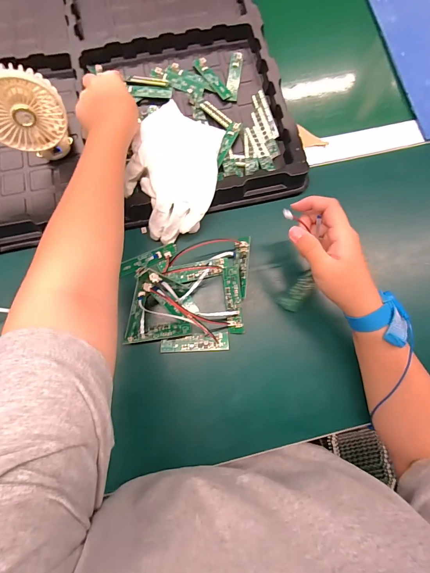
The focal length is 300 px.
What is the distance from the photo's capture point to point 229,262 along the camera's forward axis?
0.394 meters

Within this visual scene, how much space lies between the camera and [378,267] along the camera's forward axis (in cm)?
40.0

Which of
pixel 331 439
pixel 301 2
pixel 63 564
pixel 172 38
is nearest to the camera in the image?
pixel 63 564

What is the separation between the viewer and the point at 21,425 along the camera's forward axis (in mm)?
164

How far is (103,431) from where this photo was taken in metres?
0.206

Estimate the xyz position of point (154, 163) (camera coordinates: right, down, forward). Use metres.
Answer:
(-0.076, -0.154, 0.369)

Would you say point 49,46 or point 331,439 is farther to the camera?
point 331,439

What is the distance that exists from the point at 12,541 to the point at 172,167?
14.16 inches

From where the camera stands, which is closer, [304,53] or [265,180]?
[265,180]

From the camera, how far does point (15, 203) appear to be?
393mm

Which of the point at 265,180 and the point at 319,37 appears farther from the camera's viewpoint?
the point at 319,37

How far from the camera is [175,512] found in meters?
0.211

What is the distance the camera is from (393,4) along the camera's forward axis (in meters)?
0.484

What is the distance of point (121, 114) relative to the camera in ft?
1.116

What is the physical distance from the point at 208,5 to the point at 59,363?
0.587 metres

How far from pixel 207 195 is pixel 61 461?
1.001 feet

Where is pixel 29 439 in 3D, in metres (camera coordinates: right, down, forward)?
(-0.100, 0.082, 0.158)

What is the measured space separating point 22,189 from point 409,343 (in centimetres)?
50.4

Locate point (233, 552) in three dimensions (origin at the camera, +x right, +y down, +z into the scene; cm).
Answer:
(1.4, 19.4, 21.5)

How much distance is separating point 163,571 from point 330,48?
57.09 inches

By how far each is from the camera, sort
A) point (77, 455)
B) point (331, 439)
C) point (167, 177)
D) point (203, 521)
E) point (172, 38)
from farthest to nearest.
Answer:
point (331, 439), point (172, 38), point (167, 177), point (203, 521), point (77, 455)

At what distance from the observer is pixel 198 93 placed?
0.436m

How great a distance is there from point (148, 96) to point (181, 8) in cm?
18.8
